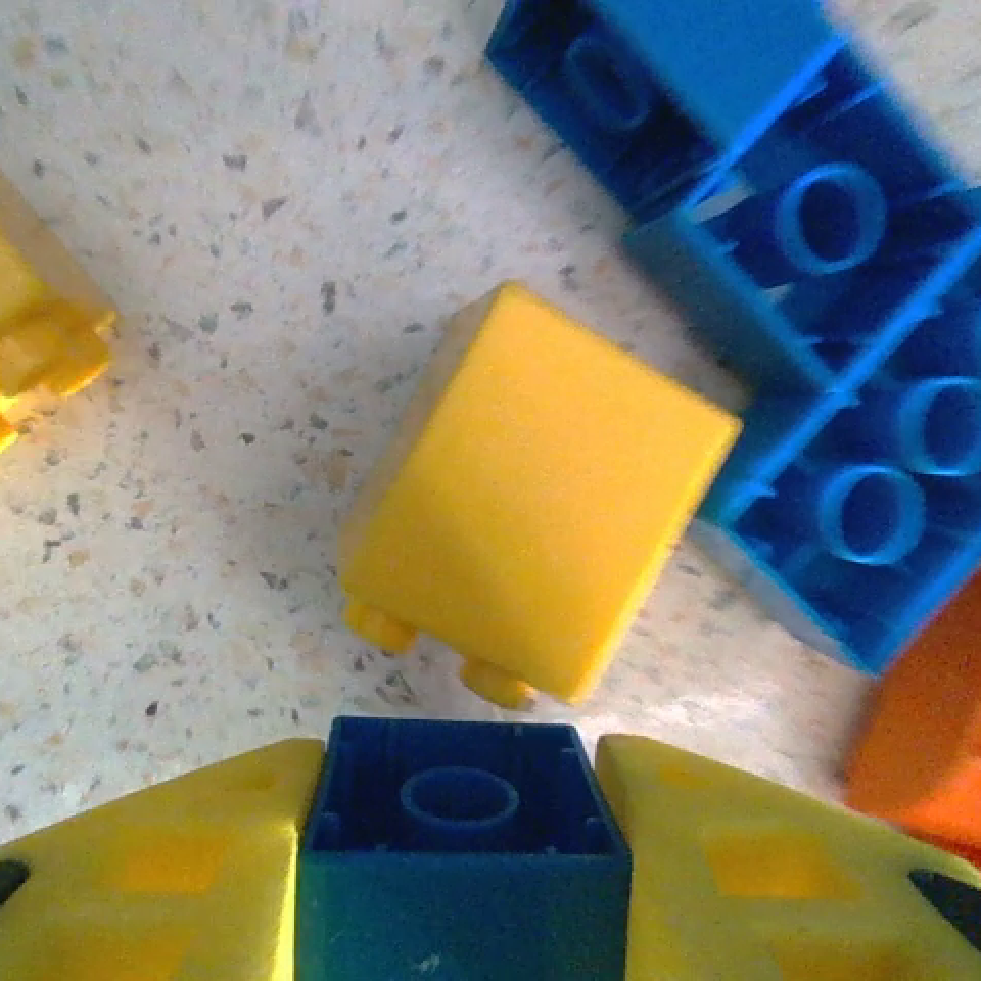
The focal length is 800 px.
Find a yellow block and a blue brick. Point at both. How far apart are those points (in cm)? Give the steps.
Yellow block: pixel (540, 481), depth ≈ 8.8 cm
Blue brick: pixel (462, 857), depth ≈ 7.0 cm
Offset in the image plane ≈ 3.4 cm
Depth offset = 8.8 - 7.0 = 1.8 cm
Total distance = sqrt(offset in the image plane^2 + depth offset^2) = sqrt(3.4^2 + 1.8^2) = 3.8 cm
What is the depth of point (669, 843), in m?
0.067
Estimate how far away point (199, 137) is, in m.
0.108
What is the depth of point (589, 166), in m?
0.115
